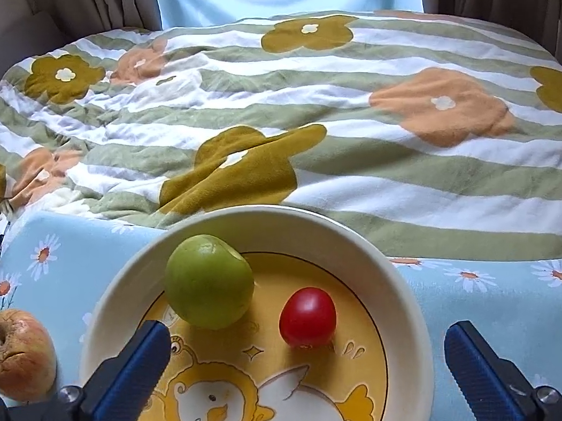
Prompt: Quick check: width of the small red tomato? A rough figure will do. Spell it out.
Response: One inch

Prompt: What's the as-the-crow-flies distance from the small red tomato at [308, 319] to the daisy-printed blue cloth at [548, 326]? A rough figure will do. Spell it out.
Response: Six inches

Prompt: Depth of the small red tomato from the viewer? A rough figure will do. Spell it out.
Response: Six inches

